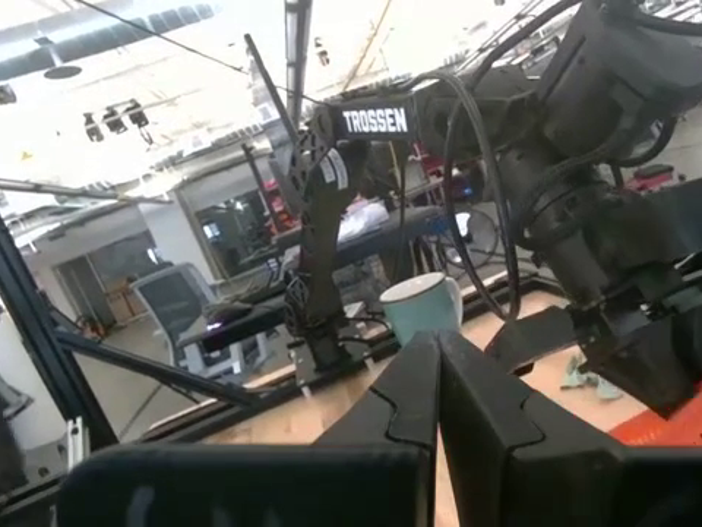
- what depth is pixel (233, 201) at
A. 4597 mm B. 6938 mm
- A. 4597 mm
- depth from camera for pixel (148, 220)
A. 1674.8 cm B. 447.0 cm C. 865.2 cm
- B. 447.0 cm
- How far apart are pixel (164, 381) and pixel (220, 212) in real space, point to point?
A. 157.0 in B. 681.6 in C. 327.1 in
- A. 157.0 in
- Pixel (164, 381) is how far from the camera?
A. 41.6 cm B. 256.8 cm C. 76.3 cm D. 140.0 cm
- C. 76.3 cm
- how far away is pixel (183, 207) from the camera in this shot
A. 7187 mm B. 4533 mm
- B. 4533 mm
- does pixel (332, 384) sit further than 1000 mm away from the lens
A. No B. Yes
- A. No
